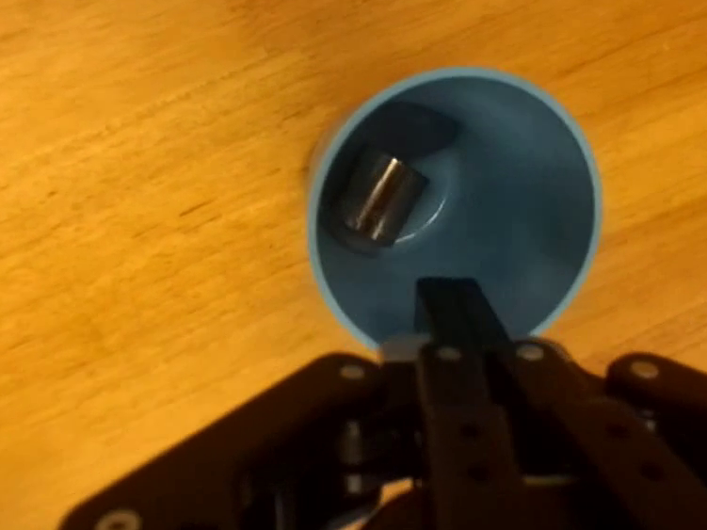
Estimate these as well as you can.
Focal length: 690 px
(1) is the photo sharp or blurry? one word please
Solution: blurry
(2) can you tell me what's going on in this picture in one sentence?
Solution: a dark gripper reaches over the rim of a blue cup on a wooden surface, with a shiny metallic cylinder-like object inside the cup.
(3) In this picture, how far from the camera is the silver block at column 384, row 198?
Solution: Approximately 248 millimeters
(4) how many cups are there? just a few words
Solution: just one cup
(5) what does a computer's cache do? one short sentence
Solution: it keeps frequently used data close by so it can be accessed faster.
(6) What's the camera depth reading for the surface at column 203, row 265?
Solution: Approximately 256 millimeters
